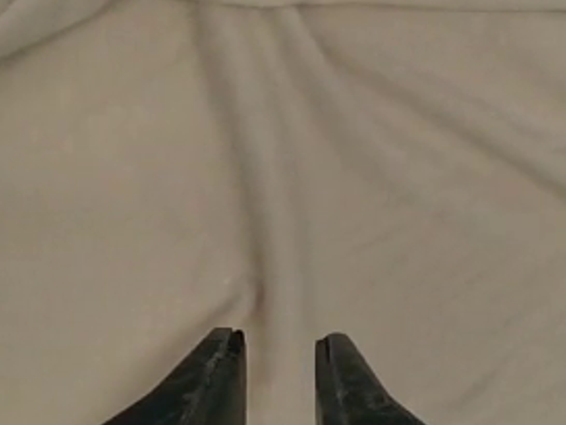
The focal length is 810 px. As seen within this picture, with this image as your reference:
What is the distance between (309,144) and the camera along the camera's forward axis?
0.291 metres

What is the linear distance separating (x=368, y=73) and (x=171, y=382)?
0.639 ft

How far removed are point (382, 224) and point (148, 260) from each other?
0.087m

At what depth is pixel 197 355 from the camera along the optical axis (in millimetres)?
126

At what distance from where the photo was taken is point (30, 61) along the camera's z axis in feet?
0.919

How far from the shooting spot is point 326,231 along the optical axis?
29.8 centimetres

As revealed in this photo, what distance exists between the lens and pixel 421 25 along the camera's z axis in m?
0.287

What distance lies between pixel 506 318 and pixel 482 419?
4.3 cm

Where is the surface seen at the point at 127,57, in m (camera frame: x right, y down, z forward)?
(-0.053, -0.053, 0.282)

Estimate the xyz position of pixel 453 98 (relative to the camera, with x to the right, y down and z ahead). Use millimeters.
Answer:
(61, -41, 292)

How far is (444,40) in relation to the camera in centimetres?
28.8

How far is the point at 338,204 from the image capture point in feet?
0.972

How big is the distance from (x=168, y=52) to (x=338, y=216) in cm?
8.3

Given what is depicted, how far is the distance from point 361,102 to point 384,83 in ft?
0.034

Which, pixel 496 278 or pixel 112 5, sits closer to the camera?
pixel 112 5

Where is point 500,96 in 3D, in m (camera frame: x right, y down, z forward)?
(0.079, -0.042, 0.292)

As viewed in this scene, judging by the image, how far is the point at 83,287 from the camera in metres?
0.297

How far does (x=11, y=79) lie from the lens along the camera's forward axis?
281mm

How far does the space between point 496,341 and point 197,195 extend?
12.8 cm
